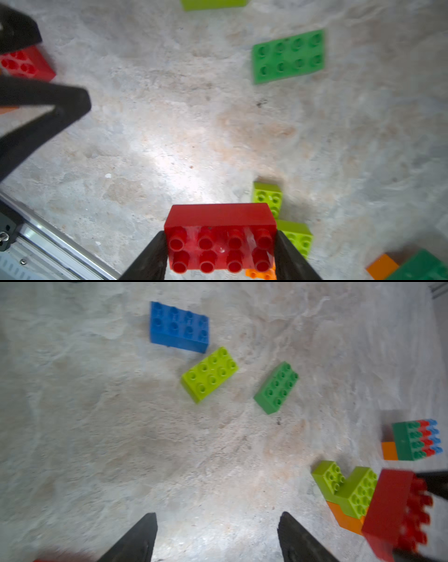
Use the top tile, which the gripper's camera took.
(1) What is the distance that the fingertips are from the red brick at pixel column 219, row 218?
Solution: approximately 15 mm
